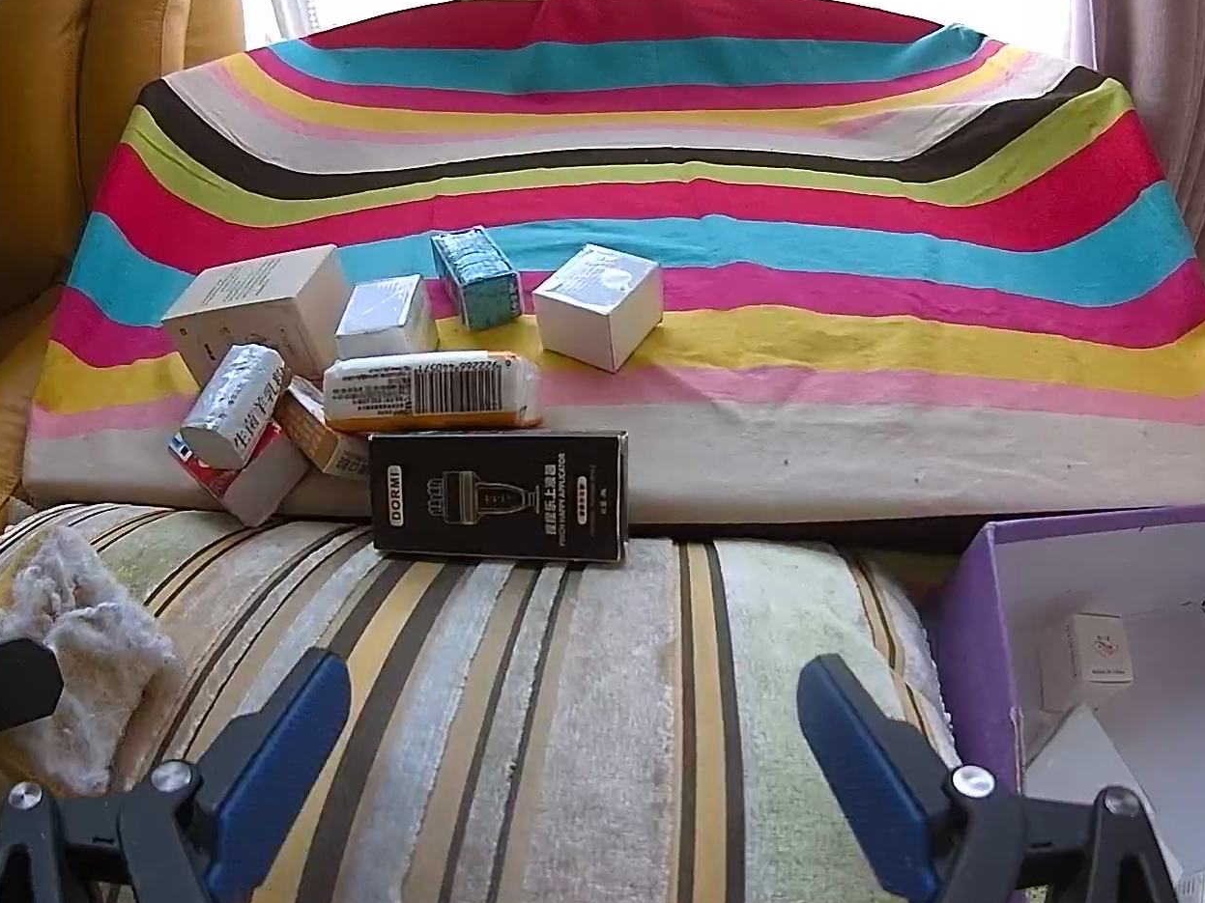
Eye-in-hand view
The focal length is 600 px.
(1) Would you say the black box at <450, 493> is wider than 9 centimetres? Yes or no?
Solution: No
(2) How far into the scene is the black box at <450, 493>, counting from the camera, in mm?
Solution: I'd estimate 182 millimetres.
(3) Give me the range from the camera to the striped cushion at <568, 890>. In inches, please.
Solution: It's 3.6 inches away.
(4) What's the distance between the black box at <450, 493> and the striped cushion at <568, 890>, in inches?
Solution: Looks like 4.8 inches.
